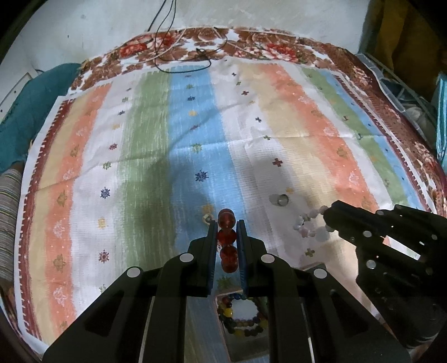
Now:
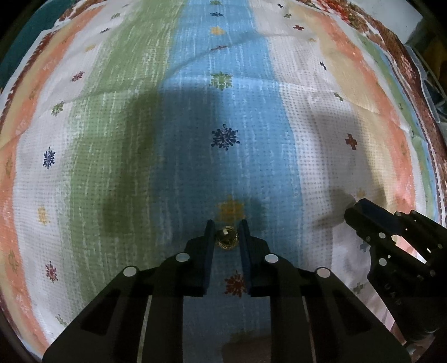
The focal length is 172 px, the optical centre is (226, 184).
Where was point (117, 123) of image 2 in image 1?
[147, 174]
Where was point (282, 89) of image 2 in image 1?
[229, 145]
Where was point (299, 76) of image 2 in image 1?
[240, 133]
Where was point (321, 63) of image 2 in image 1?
[257, 119]
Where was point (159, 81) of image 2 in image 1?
[166, 152]
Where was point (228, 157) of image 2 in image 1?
[203, 184]
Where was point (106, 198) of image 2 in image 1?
[146, 209]
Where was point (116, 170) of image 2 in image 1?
[151, 196]
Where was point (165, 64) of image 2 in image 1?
[167, 141]
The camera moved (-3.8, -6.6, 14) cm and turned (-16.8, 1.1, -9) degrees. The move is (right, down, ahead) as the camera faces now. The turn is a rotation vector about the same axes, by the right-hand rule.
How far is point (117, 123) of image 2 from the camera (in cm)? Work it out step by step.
Same point in image 1: (147, 174)
Lens distortion: too large to triangulate
Depth ≈ 12.3 cm
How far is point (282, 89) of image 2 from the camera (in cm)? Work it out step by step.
Same point in image 1: (229, 145)
Lens distortion: too large to triangulate
Depth ≈ 14.9 cm
